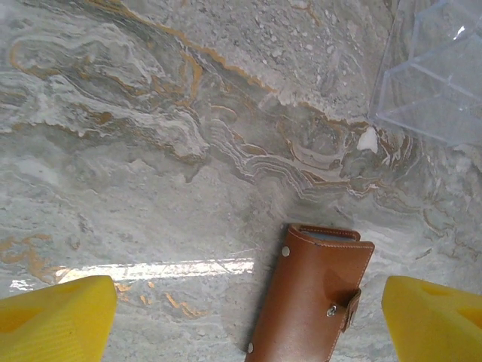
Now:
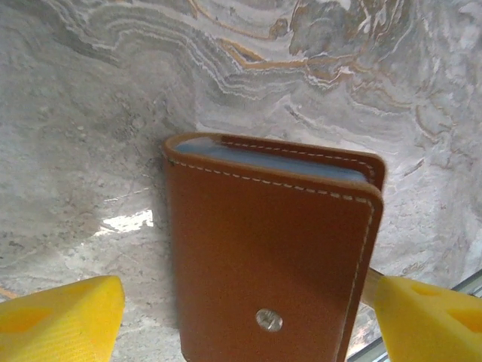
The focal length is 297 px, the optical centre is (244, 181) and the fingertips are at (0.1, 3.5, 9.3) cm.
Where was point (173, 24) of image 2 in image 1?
[282, 164]
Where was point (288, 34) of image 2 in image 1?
[340, 167]
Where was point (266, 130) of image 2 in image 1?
[321, 220]
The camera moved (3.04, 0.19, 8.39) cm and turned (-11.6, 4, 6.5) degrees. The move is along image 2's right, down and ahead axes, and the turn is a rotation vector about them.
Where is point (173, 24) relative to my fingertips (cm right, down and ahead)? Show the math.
Match in image 1: (282, 164)
Lens distortion: small
With the camera's turn undone = (282, 164) rotated by (11.6, -4, -6.5) degrees = (256, 99)
Parallax in x = 256 - 173 = 83 px
Pixels from centre = 256 - 244 = 12 px
Depth = (focal length × move right - pixels from centre × move ahead) / parallax = (297 × 3.04 - 12 × 8.39) / 83 = (902.88 - 100.68) / 83 = 802.2 / 83 = 9.7 cm
Right of the camera = (x - centre x) × depth / focal length = (173 - 244) × 9.7 / 297 = -2.3 cm
Down from the camera = (y - centre y) × depth / focal length = (24 - 181) × 9.7 / 297 = -5.1 cm
From the fingertips = (right, down, depth) - fingertips = (-2.3, -5.1, 9.7) - (0.1, 3.5, 9.3) = (-2.4, -8.6, 0.4) cm
Between the fingers? no
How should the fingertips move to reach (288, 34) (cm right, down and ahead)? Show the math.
Match in image 1: (340, 167)
Lens distortion: small
With the camera's turn undone = (340, 167) rotated by (11.6, -4, -6.5) degrees = (315, 96)
Parallax in y = 96 - 34 = 62 px
Pixels from centre = 96 - 181 = -85 px
Depth = (focal length × move down - pixels from centre × move ahead) / parallax = (297 × 0.19 - (-85) × 8.39) / 62 = (56.43 - (-713.15)) / 62 = 769.58 / 62 = 12.4 cm
Right of the camera = (x - centre x) × depth / focal length = (288 - 244) × 12.4 / 297 = 1.8 cm
Down from the camera = (y - centre y) × depth / focal length = (34 - 181) × 12.4 / 297 = -6.1 cm
From the fingertips = (right, down, depth) - fingertips = (1.8, -6.1, 12.4) - (0.1, 3.5, 9.3) = (1.7, -9.6, 3.1) cm
Between the fingers? no
